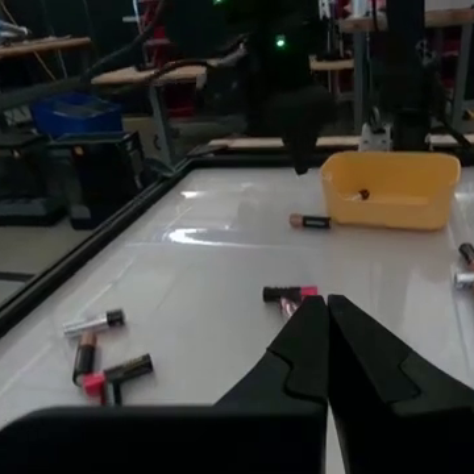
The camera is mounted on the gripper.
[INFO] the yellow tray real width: 14.3 centimeters
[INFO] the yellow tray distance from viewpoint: 54.1 centimeters
